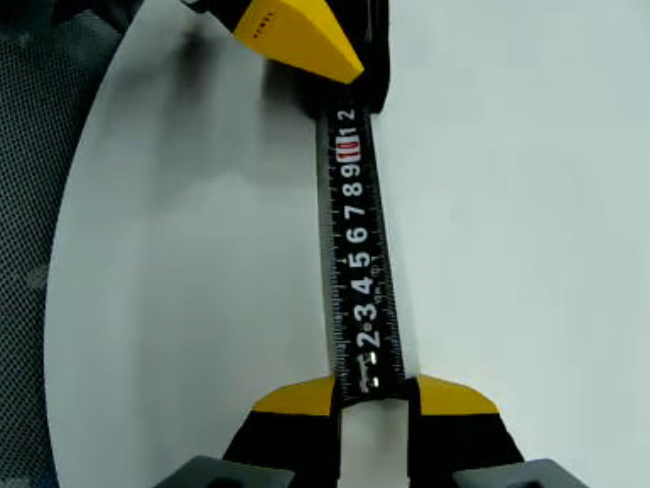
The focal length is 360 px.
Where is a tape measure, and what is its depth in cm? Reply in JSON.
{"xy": [368, 370], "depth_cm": 10.7}
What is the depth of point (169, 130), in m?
0.178
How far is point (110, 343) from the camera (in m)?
0.125
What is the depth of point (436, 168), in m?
0.158
